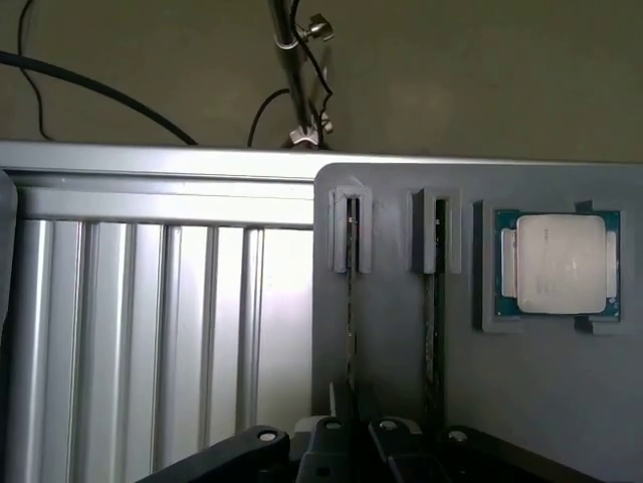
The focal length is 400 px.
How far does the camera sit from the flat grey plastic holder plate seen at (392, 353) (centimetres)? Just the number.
17.9

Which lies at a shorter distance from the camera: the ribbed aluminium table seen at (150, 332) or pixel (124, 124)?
ribbed aluminium table seen at (150, 332)

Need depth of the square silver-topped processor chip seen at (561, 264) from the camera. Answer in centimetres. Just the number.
16.6

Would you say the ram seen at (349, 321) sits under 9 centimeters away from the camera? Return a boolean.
false

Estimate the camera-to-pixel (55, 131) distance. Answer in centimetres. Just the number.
104.9

